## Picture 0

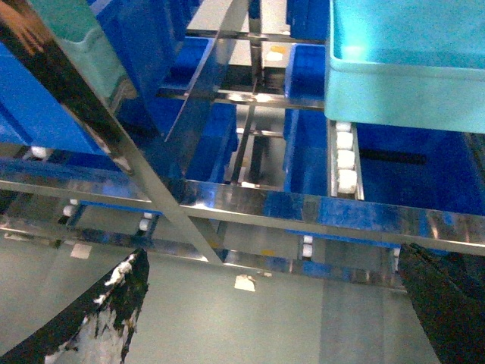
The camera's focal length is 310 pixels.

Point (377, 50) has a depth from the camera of 563mm.
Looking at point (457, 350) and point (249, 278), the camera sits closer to point (457, 350).
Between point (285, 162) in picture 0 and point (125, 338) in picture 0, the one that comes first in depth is point (125, 338) in picture 0.
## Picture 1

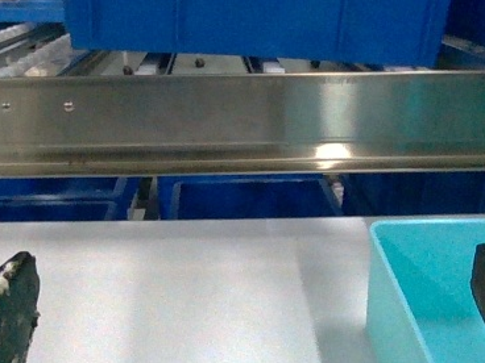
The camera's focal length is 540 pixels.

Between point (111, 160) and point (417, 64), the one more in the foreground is point (111, 160).
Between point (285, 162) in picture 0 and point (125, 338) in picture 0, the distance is 679mm.
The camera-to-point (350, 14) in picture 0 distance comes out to 528mm.
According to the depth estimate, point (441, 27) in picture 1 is 620mm from the camera.
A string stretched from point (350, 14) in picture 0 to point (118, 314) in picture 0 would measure 600mm.
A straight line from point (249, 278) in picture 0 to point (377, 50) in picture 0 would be 710mm long.
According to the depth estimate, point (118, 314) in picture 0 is 78mm from the camera.
